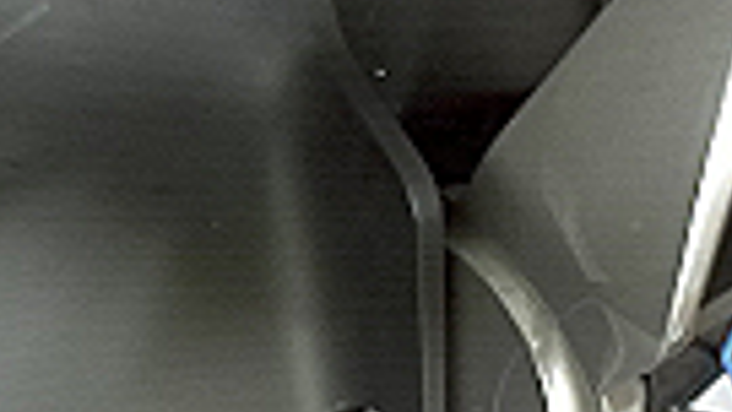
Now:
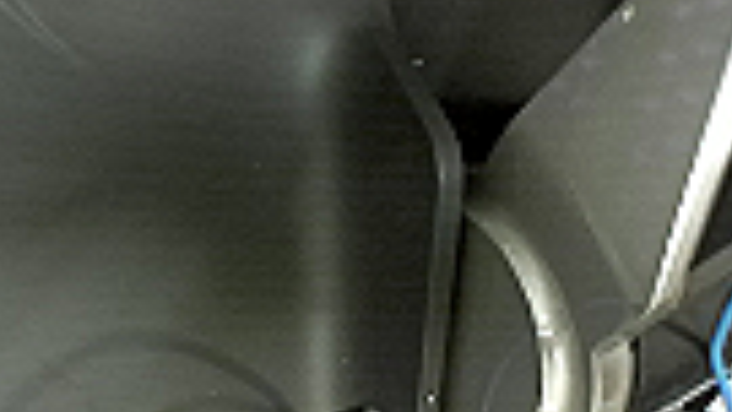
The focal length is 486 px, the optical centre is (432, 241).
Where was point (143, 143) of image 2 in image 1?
[83, 220]
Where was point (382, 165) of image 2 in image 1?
[351, 202]
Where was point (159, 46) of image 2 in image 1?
[80, 111]
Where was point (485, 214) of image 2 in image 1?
[466, 243]
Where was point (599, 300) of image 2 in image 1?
[598, 335]
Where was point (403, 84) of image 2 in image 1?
[365, 116]
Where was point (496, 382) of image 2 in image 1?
[498, 411]
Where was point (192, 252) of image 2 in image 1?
[159, 322]
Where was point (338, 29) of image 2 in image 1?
[283, 56]
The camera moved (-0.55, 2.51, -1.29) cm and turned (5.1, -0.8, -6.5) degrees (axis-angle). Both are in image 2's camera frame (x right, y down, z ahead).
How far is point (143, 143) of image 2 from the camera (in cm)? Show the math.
Same point in image 1: (83, 220)
Lens distortion: small
With the camera's turn undone = (83, 220) rotated by (-5.1, 0.8, 6.5) degrees = (96, 225)
Shift in y = 225 − 143 = 82 px
Pixels from centre = 225 − 241 = -16 px
Depth = (focal length × move down − pixels from centre × move ahead) / shift = (486 × 2.51 − (-16) × (-1.29)) / 82 = (1219.86 − 20.64) / 82 = 1199.22 / 82 = 14.6 cm
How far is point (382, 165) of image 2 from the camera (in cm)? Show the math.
Same point in image 1: (351, 202)
Lens distortion: small
With the camera's turn undone = (351, 202) rotated by (-5.1, 0.8, 6.5) degrees = (361, 237)
Shift in y = 237 − 165 = 72 px
Pixels from centre = 237 − 241 = -4 px
Depth = (focal length × move down − pixels from centre × move ahead) / shift = (486 × 2.51 − (-4) × (-1.29)) / 72 = (1219.86 − 5.16) / 72 = 1214.7 / 72 = 16.9 cm
